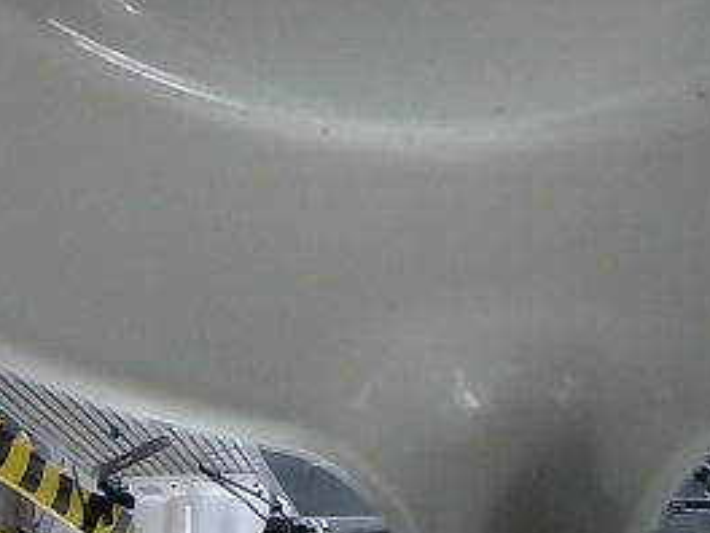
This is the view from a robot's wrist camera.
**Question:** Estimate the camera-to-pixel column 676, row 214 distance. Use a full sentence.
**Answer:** In this image, the depth of pixel column 676, row 214 is roughly 16.9 cm.

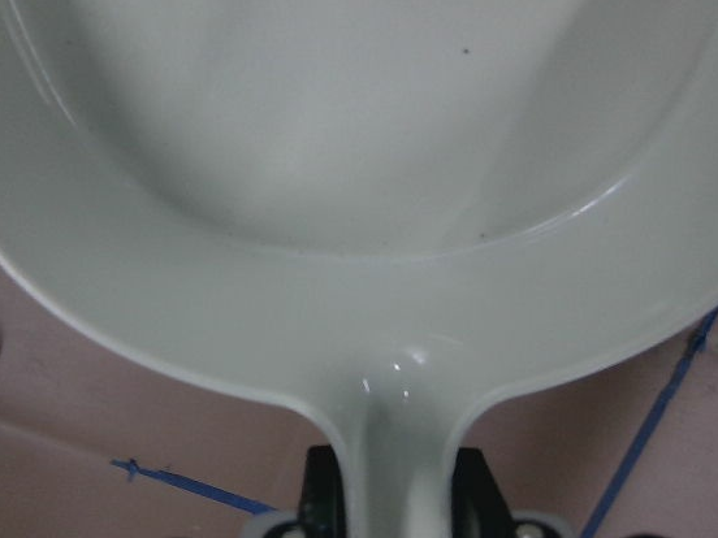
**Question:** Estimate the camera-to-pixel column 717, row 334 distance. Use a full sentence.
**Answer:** In this image, the depth of pixel column 717, row 334 is roughly 41.8 cm.

